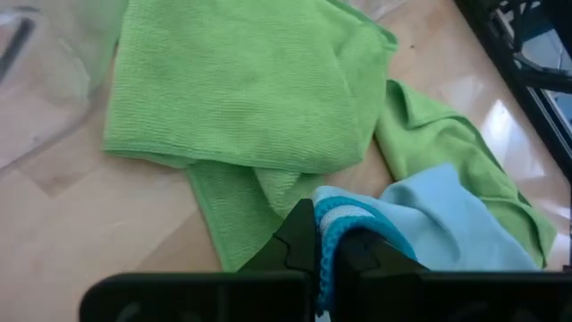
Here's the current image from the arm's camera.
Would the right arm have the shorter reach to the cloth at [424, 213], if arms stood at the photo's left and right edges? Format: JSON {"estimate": "yes"}
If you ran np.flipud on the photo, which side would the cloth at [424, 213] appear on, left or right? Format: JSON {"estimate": "right"}
